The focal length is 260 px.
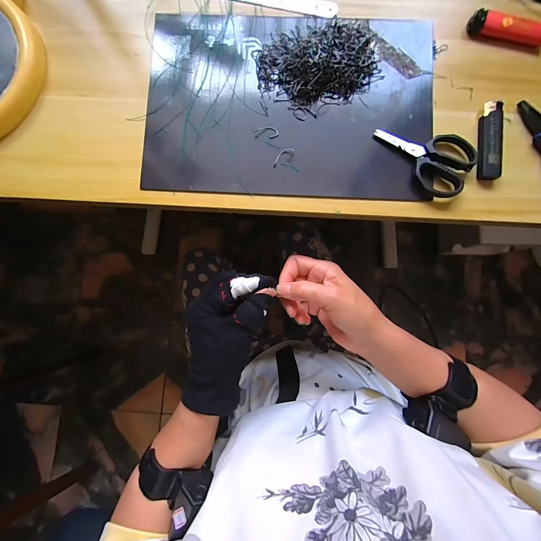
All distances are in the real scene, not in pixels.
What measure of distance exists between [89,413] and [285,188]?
1215mm

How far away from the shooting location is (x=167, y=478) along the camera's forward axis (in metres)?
0.266

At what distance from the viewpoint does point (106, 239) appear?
3.616 ft

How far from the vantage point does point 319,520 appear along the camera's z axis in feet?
0.622

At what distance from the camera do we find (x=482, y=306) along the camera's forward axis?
106.8cm

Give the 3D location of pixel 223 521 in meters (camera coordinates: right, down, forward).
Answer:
(-0.037, 0.197, 0.200)

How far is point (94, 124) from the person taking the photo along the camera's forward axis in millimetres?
274

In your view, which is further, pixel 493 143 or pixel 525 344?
pixel 525 344

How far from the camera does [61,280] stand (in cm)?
107.3

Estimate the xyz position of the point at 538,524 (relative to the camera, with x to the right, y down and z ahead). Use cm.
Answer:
(18.8, 17.8, 17.9)

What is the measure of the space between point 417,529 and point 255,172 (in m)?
0.315

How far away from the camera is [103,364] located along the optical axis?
1033mm

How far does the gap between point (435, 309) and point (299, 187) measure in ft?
3.547

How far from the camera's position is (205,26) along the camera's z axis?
0.926 ft

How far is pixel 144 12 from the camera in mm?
285

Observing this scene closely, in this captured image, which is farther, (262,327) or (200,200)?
(262,327)

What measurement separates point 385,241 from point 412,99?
0.859m

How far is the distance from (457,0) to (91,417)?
1447mm

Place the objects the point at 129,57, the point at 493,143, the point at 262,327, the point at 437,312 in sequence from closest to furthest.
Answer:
the point at 493,143 → the point at 129,57 → the point at 262,327 → the point at 437,312

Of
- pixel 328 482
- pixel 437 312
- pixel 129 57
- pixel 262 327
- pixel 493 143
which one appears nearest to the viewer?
pixel 328 482

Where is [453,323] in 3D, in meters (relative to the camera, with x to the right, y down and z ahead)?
(0.770, 0.222, 1.072)

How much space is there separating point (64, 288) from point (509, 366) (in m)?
1.864
